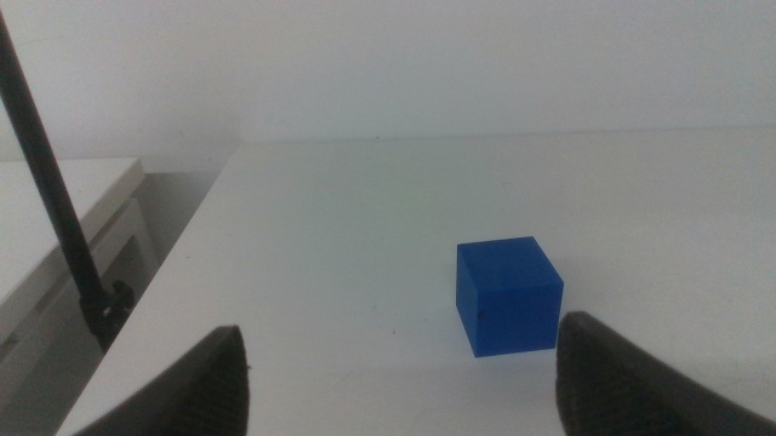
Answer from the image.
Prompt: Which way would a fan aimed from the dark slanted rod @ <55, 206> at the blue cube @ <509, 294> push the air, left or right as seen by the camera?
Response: Right

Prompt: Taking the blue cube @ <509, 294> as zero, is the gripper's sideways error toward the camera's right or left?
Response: Left

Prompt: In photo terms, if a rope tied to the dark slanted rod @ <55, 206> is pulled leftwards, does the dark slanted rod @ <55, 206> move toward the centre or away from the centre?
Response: Away from the centre

